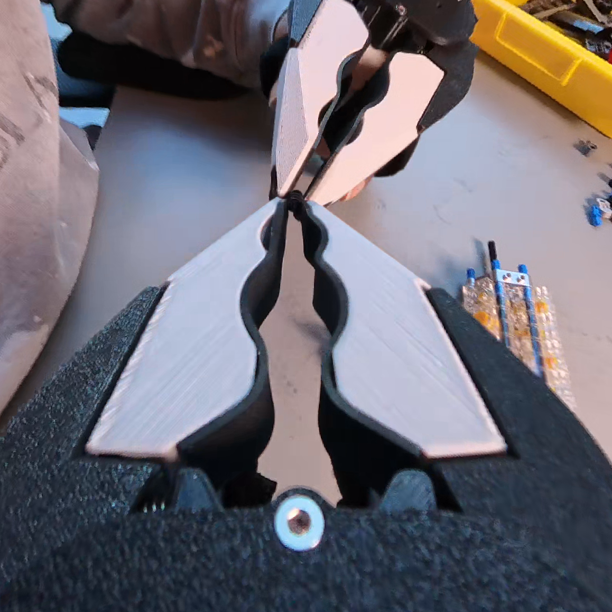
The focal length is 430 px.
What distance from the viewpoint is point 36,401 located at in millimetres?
73

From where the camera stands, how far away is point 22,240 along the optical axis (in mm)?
207

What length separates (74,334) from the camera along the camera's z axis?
9.40 inches

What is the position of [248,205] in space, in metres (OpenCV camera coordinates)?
(-0.040, -0.072, 0.288)

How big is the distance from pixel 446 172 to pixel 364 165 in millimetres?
182

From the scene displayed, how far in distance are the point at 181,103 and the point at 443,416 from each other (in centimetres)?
33.8

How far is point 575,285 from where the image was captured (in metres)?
0.278

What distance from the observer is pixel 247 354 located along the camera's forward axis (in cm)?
8.1

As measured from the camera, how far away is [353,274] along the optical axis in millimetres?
101

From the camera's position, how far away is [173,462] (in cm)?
6.6

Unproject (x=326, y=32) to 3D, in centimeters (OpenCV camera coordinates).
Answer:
(0.9, -11.5, 16.4)

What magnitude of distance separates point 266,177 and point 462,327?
24.3 cm

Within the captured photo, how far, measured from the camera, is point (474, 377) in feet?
0.258

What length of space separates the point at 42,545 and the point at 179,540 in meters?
0.019

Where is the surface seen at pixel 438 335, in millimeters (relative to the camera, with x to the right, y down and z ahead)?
(26, 5, 86)

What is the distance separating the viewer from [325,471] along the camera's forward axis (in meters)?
0.220
